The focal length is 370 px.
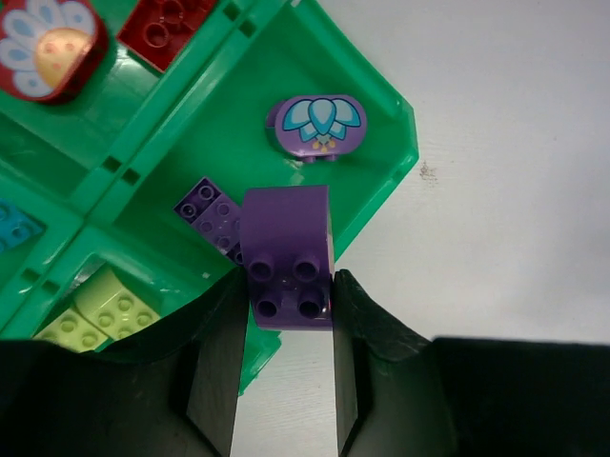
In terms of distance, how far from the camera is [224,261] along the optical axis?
0.260 metres

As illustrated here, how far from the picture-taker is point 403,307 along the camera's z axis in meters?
0.339

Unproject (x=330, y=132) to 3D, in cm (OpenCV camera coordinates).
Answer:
(1.9, -6.5, 23.9)

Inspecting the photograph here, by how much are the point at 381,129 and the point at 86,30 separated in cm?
17.7

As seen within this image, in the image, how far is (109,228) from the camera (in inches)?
6.78

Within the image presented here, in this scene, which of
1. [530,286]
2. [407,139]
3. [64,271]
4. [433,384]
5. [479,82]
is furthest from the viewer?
[530,286]

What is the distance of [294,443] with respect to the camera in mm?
341

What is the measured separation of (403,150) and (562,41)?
22.6 centimetres

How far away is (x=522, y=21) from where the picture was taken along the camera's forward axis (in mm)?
302

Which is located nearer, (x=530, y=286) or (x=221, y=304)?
(x=221, y=304)

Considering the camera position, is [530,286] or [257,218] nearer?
[257,218]

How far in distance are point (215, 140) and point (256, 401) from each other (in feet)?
0.713

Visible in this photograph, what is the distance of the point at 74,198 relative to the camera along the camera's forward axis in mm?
165

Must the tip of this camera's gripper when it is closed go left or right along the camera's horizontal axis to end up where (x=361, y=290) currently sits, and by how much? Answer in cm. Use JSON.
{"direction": "right", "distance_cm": 2.4}

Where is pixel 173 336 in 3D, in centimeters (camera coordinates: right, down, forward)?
(-2.8, 2.2, 8.1)

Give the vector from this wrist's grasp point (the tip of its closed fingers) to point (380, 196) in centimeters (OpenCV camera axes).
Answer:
(5.1, -3.9, 6.5)

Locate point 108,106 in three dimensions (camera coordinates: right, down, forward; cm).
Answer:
(-11.6, -7.7, 22.3)

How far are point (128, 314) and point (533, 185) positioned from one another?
14.29 inches

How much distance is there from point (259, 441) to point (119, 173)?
0.880ft

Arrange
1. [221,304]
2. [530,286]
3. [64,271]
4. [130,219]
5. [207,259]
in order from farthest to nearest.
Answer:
[530,286] → [207,259] → [130,219] → [64,271] → [221,304]

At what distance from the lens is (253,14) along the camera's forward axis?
0.170 metres

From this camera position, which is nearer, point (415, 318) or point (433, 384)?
point (433, 384)

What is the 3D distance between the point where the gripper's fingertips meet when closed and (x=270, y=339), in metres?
0.075

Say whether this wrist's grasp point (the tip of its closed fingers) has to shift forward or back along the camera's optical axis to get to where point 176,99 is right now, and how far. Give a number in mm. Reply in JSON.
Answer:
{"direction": "forward", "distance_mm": 19}

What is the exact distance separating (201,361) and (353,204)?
159mm

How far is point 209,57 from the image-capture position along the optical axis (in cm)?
16.8

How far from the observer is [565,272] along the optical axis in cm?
39.4
